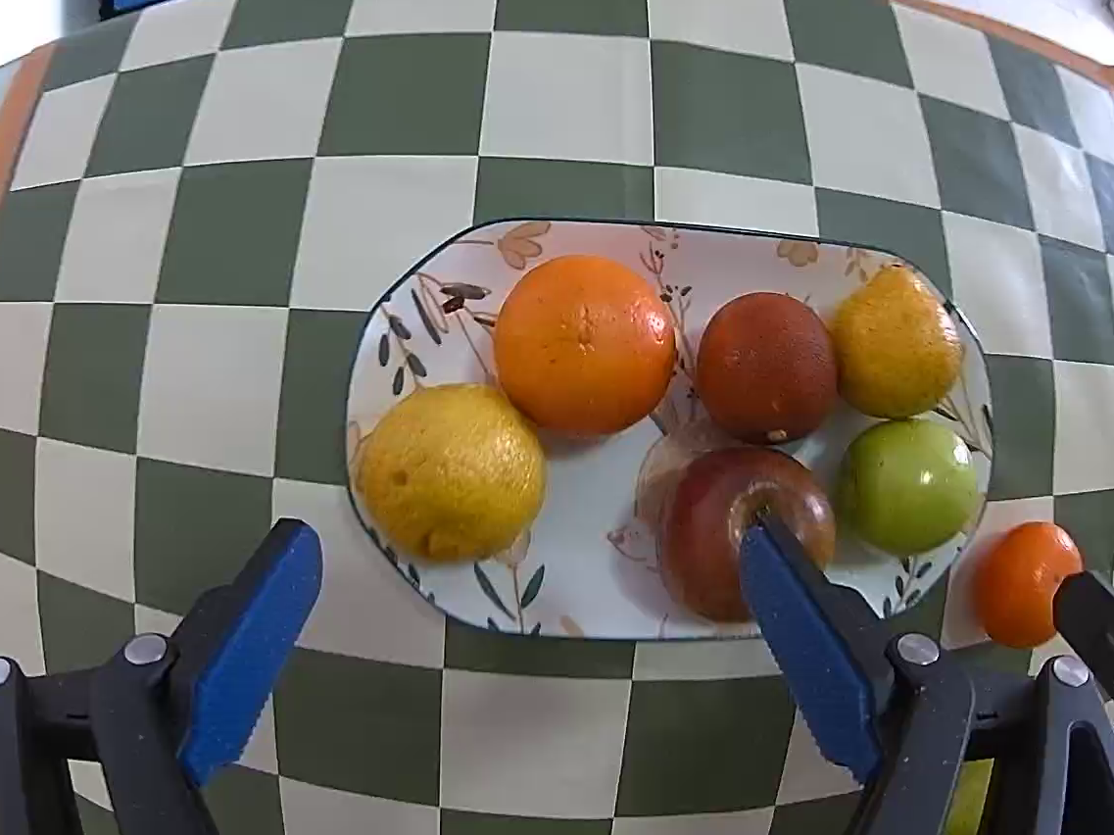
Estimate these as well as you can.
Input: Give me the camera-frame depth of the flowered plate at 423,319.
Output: 230 mm
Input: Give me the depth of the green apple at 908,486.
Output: 180 mm
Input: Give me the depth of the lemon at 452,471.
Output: 173 mm
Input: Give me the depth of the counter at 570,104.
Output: 263 mm
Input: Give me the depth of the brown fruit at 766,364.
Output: 187 mm
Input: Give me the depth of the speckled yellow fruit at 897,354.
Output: 185 mm
